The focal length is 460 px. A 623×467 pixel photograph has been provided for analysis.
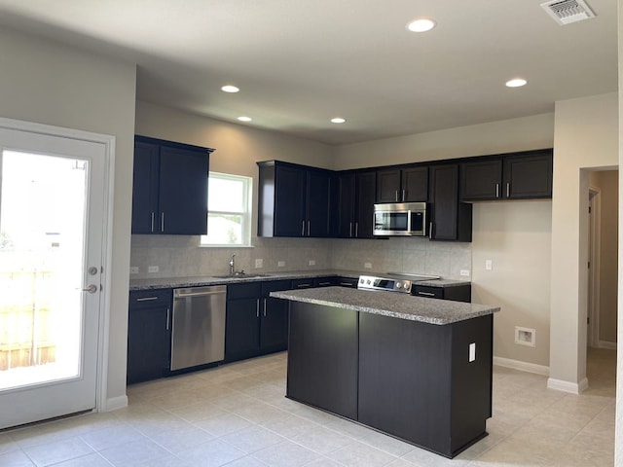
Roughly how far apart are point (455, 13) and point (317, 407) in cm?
305

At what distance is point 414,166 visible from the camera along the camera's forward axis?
5.89 metres

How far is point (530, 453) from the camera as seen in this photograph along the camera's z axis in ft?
10.2

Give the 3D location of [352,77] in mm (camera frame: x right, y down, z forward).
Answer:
(366, -1382, 4105)

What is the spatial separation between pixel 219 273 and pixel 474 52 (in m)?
3.73

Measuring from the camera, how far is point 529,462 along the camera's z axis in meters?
2.98

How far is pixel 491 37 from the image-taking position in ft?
10.6

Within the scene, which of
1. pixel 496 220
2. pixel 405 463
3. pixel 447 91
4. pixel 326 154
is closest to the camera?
pixel 405 463

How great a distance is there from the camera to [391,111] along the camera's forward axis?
5180mm

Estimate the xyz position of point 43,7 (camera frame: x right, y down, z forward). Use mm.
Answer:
(-1696, -1431, 2936)

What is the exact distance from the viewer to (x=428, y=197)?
226 inches

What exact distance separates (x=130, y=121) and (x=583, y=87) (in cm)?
401

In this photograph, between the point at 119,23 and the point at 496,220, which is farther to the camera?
the point at 496,220

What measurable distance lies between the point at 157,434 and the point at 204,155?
2959 mm

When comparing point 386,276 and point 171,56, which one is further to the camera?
point 386,276

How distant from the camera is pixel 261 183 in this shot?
614 centimetres

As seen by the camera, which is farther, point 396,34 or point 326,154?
point 326,154

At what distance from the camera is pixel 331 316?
147 inches

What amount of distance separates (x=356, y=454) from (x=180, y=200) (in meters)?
3.10

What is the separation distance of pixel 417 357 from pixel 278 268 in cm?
345

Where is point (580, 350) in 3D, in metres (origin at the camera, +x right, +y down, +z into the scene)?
(2.64, 1.15, 4.55)

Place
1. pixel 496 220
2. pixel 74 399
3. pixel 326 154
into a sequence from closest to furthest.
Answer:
1. pixel 74 399
2. pixel 496 220
3. pixel 326 154

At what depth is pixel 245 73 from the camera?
4.06m
